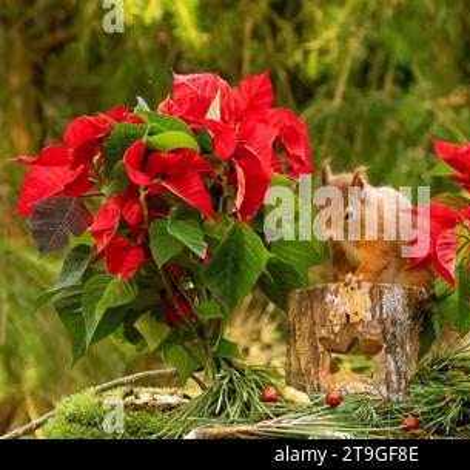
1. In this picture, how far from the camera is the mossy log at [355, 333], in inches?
I'd estimate 79.0 in.
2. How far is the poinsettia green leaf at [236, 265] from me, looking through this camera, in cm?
Approximately 192.9 cm.
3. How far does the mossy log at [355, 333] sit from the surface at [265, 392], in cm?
approx 12.2 cm
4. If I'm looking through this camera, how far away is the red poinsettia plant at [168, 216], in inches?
Looks like 75.2 in.
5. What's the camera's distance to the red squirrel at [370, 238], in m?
Maybe 2.405 m.
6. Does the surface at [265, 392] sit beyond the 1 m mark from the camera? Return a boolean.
True
